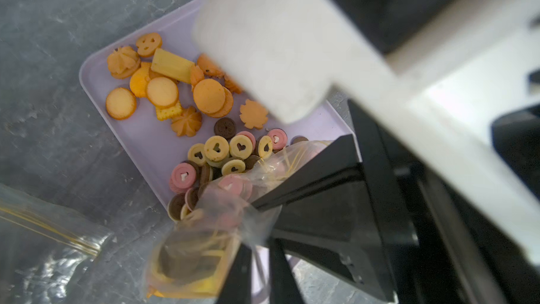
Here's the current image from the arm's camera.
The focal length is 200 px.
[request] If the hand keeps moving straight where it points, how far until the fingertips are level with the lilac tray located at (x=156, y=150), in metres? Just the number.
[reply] 0.173
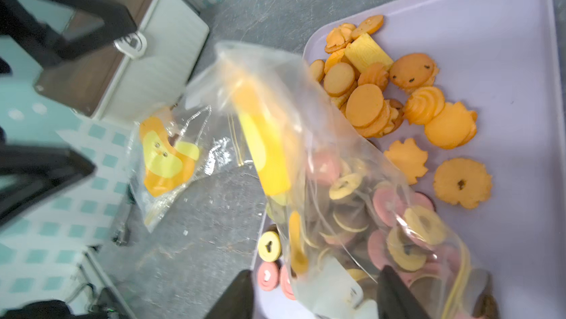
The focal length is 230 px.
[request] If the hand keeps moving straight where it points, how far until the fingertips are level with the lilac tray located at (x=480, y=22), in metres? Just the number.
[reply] 0.205
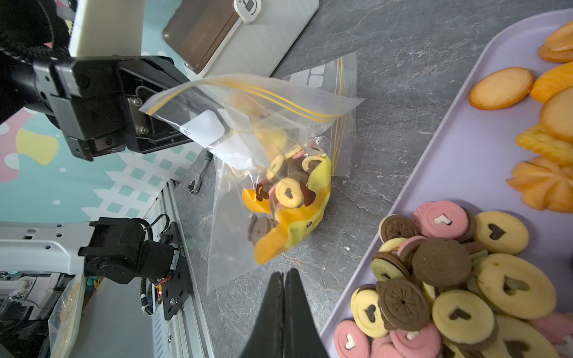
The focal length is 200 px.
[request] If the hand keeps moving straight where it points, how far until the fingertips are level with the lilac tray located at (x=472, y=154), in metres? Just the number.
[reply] 0.112
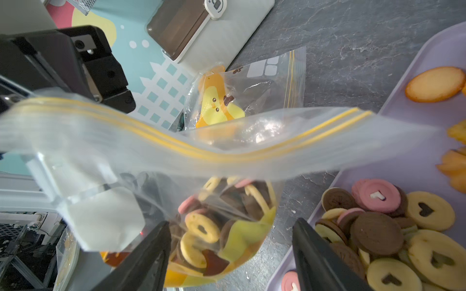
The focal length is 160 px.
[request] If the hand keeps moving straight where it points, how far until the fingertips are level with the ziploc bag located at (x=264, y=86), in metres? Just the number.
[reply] 0.227
